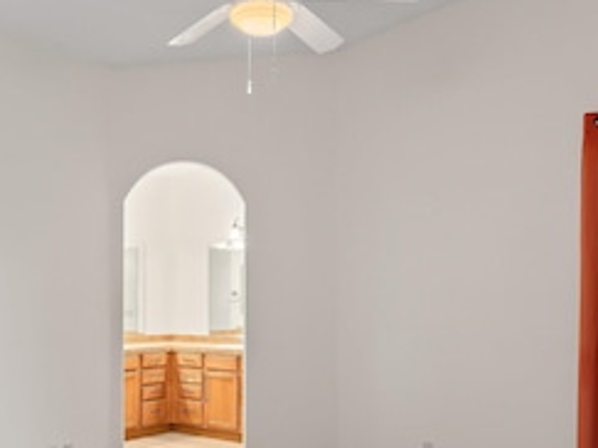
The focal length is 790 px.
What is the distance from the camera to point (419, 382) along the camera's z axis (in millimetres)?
5196

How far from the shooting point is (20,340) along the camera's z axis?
197 inches

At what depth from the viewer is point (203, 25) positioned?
128 inches

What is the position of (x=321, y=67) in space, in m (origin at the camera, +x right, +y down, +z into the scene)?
(0.15, -1.11, 5.79)

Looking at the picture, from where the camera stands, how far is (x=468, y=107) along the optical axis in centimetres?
503

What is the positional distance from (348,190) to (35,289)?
2257 mm

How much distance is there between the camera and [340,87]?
18.9 feet

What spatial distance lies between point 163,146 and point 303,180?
41.5 inches

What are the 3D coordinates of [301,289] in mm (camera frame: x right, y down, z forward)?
(10, 481, 5672)

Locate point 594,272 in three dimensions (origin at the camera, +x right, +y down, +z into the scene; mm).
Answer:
(1571, 267, 4270)

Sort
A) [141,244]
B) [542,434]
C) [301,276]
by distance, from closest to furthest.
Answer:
[542,434], [301,276], [141,244]

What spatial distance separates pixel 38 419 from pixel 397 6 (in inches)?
138

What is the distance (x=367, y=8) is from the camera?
4966 millimetres

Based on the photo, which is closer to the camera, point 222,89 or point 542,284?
point 542,284

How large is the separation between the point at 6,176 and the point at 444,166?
2.81m

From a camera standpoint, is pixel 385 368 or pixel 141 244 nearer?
pixel 385 368

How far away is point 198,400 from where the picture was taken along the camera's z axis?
295 inches

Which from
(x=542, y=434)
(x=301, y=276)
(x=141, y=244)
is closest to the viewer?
(x=542, y=434)

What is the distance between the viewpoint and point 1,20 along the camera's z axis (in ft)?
16.1

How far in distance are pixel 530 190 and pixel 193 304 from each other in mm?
4273

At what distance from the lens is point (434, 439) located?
16.7ft

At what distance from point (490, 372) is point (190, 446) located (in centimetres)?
326

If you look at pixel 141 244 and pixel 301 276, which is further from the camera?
pixel 141 244
